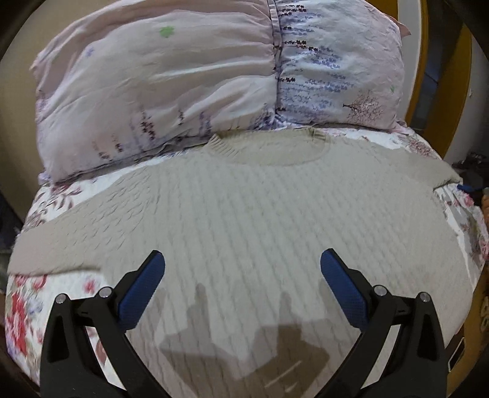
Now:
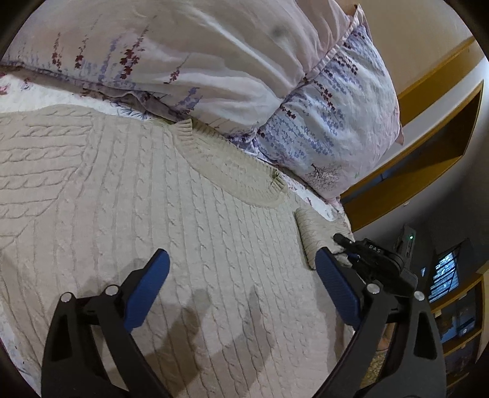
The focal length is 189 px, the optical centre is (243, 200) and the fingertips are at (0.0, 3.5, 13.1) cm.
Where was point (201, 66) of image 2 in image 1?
[193, 99]
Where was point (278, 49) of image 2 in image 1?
[230, 48]
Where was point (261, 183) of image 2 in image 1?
[301, 145]
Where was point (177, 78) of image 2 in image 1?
[184, 116]
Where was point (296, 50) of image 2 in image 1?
[242, 37]
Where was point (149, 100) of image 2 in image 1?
[182, 140]
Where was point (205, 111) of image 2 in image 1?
[220, 122]
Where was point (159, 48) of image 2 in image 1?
[159, 109]
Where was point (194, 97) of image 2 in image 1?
[205, 119]
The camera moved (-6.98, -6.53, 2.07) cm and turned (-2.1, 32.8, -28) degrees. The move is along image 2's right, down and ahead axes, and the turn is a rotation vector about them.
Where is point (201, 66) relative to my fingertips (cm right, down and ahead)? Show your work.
Match in image 1: (193, 99)
Lens distortion: too large to triangulate
Estimated depth ≈ 17.0 cm
Right of the camera ≈ -4.7 cm
Down from the camera ≈ -15.1 cm
Offset = (right, down, depth) − fingertips = (-4.7, -15.1, 17.0) − (0.0, 3.5, 13.1) = (-4.7, -18.6, 3.9) cm
If I closed now, would that point be between the fingertips? no
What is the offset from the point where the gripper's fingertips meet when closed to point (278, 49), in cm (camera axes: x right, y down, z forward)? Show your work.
Match in image 1: (230, 48)
Lens distortion: too large to triangulate
Estimated depth ≈ 18.5 cm
Right of the camera ≈ 4.7 cm
Down from the camera ≈ -19.8 cm
Offset = (right, down, depth) − fingertips = (4.7, -19.8, 18.5) − (0.0, 3.5, 13.1) = (4.7, -23.3, 5.4) cm
If I closed now, would that point be between the fingertips? no
